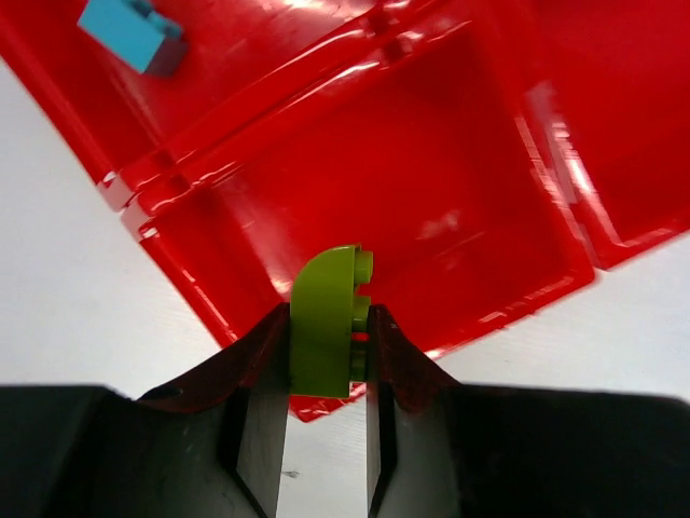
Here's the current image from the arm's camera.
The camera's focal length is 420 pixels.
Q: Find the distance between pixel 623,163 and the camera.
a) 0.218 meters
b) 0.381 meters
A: a
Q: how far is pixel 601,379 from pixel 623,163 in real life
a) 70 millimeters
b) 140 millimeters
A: b
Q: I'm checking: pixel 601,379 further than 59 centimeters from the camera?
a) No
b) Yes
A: a
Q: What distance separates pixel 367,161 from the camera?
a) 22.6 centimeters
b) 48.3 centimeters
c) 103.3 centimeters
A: a
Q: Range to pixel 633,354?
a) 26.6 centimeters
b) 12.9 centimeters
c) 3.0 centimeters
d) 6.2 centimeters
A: a
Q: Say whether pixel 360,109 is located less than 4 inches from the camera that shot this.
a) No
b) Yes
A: a
